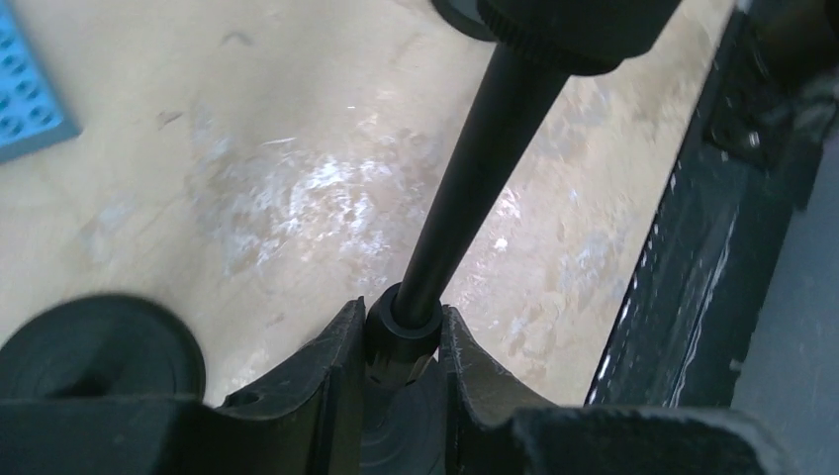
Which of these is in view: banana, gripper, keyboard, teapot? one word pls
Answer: Gripper
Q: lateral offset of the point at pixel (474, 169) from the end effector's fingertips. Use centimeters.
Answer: right by 1.7
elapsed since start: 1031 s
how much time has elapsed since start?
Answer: 1031 s
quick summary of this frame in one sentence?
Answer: A black gripper is closed around a black rod-like part above a worn, pale, shiny surface with dark round pieces and a blue studded block on it.
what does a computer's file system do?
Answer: It organizes how files are stored, named and found on a storage device.
